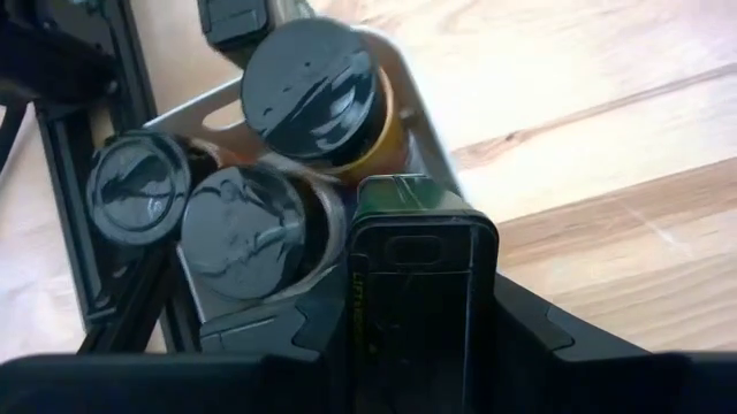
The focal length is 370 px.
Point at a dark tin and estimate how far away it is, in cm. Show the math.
Pixel: (313, 102)
Edges: (242, 92), (381, 92)
Size in the image = 381 - 242 = 139 px
True size ≈ 4.2 cm
Depth = focal length · true size / size in the image = 370 · 4.2 / 139 = 11.2 cm
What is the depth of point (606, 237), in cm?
20.3
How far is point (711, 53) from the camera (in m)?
0.195
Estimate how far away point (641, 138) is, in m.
0.200
